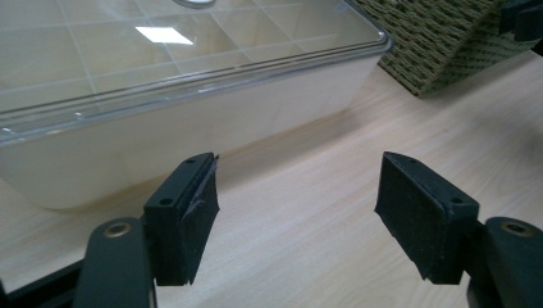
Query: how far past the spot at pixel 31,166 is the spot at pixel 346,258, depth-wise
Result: by 2.4 inches
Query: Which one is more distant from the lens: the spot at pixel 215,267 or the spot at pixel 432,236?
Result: That would be the spot at pixel 215,267.
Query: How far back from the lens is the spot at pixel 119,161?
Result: It's 6.4 inches away.
